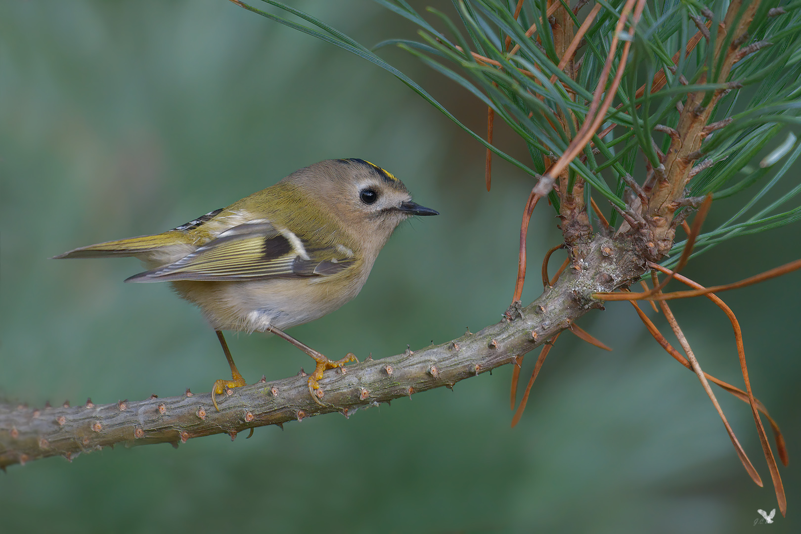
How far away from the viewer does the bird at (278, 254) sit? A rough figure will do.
~165 mm

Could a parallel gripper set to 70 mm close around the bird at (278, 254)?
yes

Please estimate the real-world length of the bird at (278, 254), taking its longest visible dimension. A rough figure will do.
~86 mm

